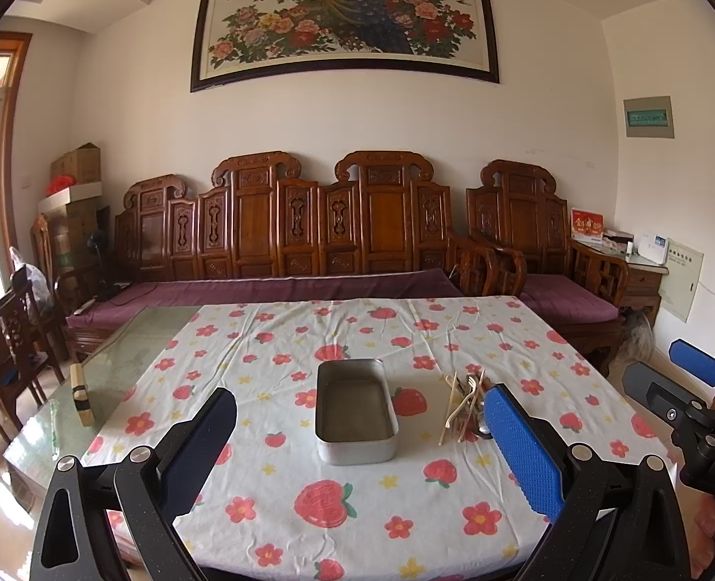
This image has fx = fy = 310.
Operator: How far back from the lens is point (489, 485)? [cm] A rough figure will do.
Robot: 34
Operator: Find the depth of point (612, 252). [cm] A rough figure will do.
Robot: 130
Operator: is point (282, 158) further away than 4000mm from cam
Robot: nope
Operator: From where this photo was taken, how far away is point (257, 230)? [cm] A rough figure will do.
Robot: 156
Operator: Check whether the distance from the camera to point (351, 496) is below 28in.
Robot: yep
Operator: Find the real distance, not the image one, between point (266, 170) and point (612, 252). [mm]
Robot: 2001
